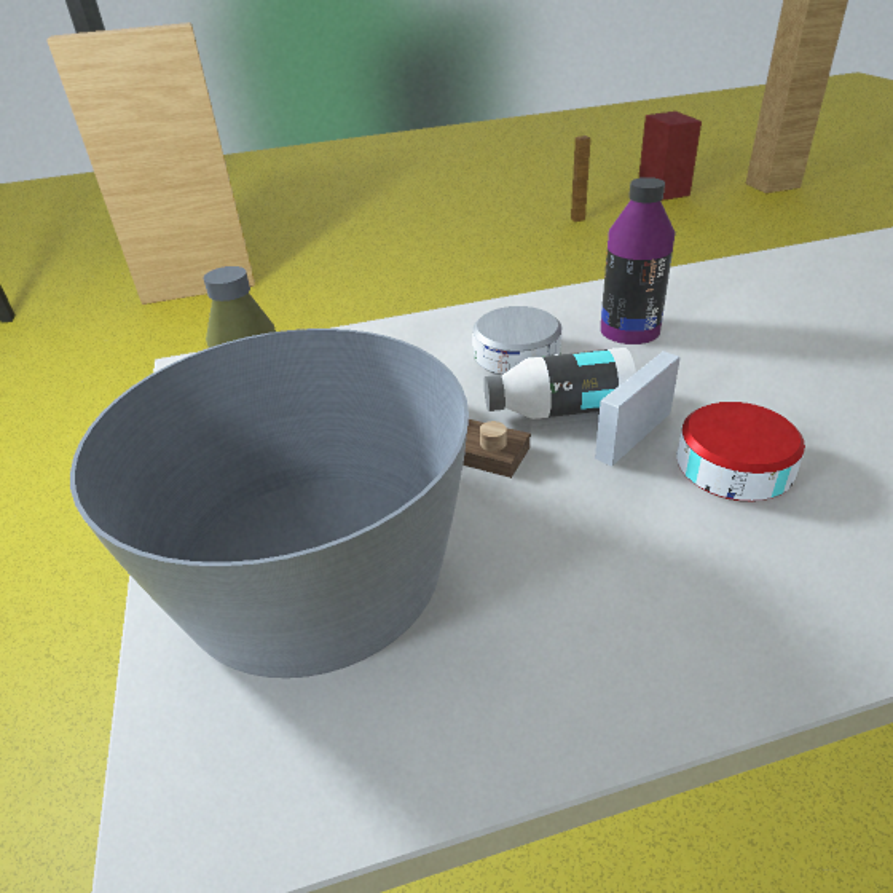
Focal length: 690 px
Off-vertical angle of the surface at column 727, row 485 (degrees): 0
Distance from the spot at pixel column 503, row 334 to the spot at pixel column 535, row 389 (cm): 10.4
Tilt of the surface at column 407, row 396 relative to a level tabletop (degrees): 80
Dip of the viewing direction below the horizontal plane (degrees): 38
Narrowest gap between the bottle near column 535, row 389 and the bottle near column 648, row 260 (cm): 8.0
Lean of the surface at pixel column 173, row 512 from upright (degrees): 12
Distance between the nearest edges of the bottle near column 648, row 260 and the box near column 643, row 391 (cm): 10.9
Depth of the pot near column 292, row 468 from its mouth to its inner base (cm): 11.9
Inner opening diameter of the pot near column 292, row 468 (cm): 21.8
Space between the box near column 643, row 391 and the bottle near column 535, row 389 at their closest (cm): 0.5
